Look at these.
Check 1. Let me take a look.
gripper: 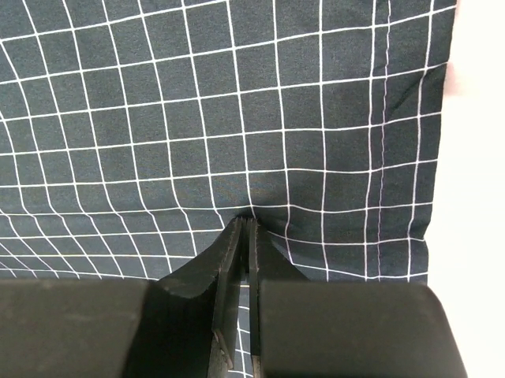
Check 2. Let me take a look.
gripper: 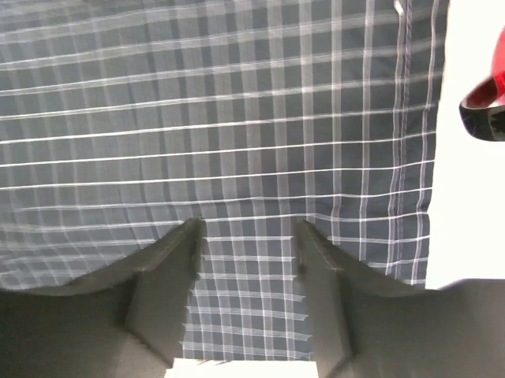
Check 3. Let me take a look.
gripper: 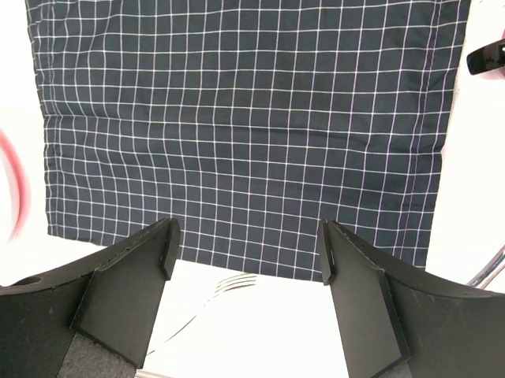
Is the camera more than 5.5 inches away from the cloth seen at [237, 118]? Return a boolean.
true

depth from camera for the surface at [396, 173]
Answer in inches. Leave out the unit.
10.0

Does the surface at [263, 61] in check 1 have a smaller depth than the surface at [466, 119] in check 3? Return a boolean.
true

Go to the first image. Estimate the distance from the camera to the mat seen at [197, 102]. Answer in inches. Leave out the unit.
5.1

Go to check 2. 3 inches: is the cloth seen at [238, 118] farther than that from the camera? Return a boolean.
true

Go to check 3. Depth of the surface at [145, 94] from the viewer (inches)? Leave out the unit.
12.0

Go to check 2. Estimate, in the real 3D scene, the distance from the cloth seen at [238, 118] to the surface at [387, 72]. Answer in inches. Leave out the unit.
3.6

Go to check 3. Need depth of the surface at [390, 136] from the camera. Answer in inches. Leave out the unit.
9.9

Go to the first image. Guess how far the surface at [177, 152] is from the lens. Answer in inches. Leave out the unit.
5.5

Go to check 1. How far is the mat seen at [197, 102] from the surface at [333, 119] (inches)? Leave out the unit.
2.2

